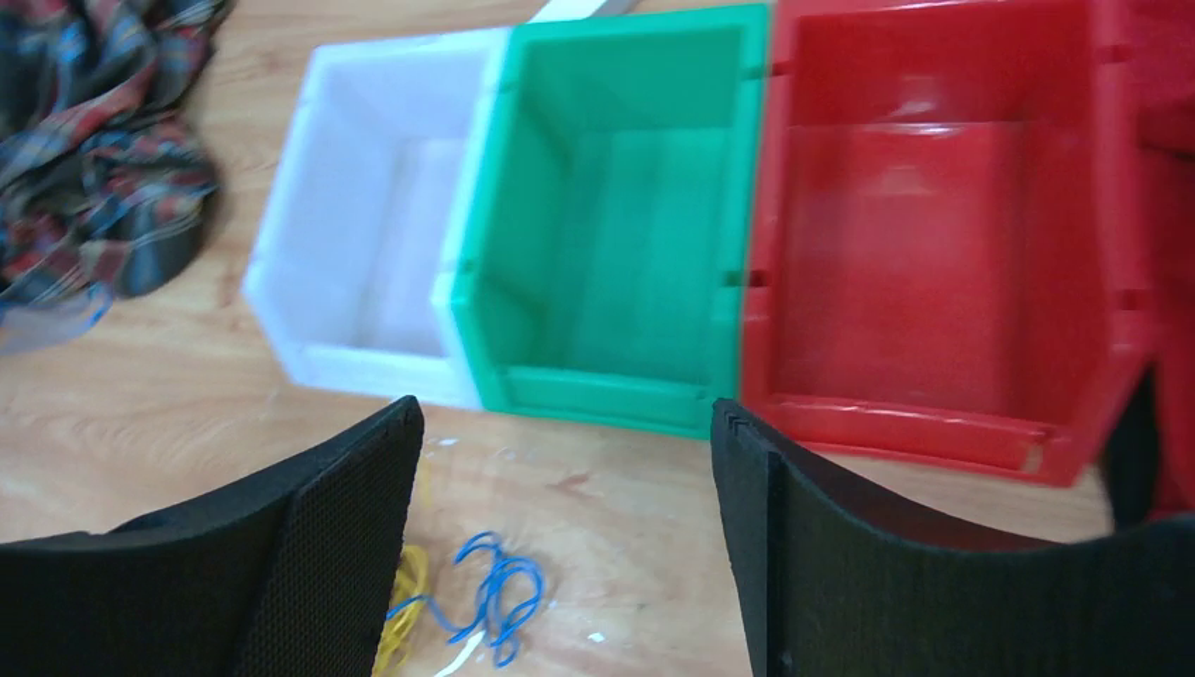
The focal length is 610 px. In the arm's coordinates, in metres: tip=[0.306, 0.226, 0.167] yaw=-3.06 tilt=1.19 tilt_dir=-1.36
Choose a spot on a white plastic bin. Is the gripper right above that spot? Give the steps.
White plastic bin: pixel (367, 208)
Spot straight below the gripper: (678, 470)
Gap right in the image ≈ -0.179 m
Gap up in the image ≈ 0.157 m
Image right, in the arm's axes = (cos(yaw), sin(yaw)) = (cos(-3.06), sin(-3.06)) = (-0.997, -0.082)
Image up, in the arm's axes = (-sin(yaw), cos(yaw)) = (0.082, -0.997)
Move = gap right * image right + gap up * image up = -0.179 * (-0.997, -0.082) + 0.157 * (0.082, -0.997) = (0.191, -0.142) m
Target = tip + move = (0.306, 0.226) + (0.191, -0.142) = (0.497, 0.084) m
Distance to move = sqrt(0.191^2 + (-0.142)^2) = 0.238 m
Lined up (within 0.02 m)? 0.238 >= 0.02, so no
